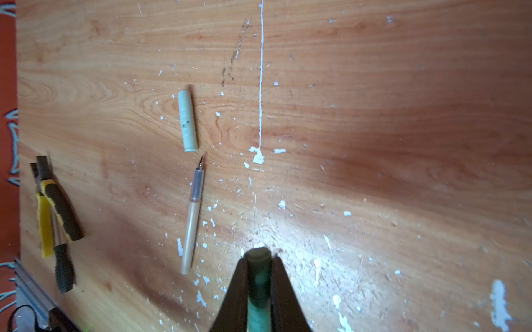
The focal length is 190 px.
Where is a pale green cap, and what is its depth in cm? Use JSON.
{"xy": [188, 120], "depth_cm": 18.7}
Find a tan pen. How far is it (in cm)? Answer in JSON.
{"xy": [192, 218], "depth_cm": 19.4}
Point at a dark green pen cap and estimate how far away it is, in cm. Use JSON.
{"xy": [259, 290], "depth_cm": 8.1}
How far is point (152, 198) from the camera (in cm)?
23.1
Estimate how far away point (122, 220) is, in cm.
26.0
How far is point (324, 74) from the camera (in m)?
0.14
